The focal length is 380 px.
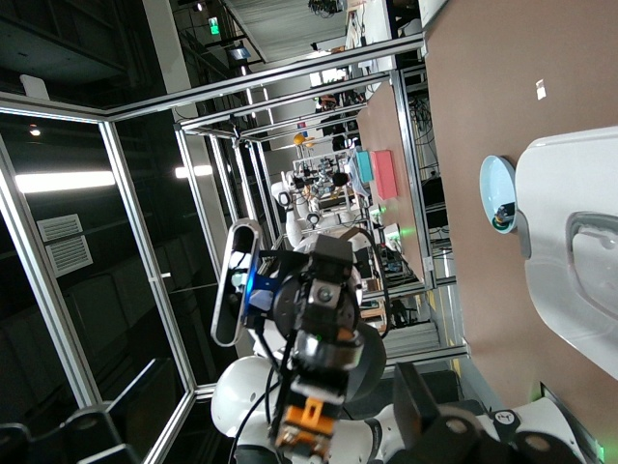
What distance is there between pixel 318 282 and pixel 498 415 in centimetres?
70.5

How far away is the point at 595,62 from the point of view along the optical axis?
511 mm

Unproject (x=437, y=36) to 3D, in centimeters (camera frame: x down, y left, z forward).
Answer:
(-60.4, -38.7, 113.6)

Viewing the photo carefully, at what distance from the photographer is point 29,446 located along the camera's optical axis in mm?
102

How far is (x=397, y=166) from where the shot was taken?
2.328m

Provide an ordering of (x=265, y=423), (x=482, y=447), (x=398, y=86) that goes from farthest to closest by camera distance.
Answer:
1. (x=398, y=86)
2. (x=265, y=423)
3. (x=482, y=447)

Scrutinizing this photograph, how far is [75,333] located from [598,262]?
1.123 m

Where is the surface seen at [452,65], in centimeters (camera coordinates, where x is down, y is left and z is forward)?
(-47.9, -40.1, 105.7)

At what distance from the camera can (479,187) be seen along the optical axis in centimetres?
101.5

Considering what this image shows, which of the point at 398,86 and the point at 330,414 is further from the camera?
the point at 398,86

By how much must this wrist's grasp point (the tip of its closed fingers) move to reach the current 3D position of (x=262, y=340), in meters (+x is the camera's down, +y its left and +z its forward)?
(0.044, 0.037, 0.196)

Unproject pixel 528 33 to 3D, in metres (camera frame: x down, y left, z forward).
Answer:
(-0.355, -0.385, 0.657)

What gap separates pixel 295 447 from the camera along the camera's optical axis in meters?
0.298

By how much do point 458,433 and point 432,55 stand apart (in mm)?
1341

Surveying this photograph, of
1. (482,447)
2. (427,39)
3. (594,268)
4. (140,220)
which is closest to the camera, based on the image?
(482,447)

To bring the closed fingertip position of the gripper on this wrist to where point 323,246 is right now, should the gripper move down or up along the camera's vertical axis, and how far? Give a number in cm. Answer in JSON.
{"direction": "up", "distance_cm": 4.7}

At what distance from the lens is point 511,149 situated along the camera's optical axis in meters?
0.799

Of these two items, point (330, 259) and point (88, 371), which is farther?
point (88, 371)

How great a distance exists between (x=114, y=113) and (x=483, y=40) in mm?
1194

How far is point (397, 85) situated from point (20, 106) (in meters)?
1.597

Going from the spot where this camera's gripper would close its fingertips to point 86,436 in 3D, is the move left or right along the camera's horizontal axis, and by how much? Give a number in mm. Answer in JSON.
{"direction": "left", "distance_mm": 50}

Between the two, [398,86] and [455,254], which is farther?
[398,86]

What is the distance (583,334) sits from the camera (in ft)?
1.234

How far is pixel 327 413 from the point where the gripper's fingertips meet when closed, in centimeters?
16.1

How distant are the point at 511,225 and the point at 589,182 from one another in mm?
517

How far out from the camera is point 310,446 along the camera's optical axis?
295 mm

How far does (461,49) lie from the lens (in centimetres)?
97.3
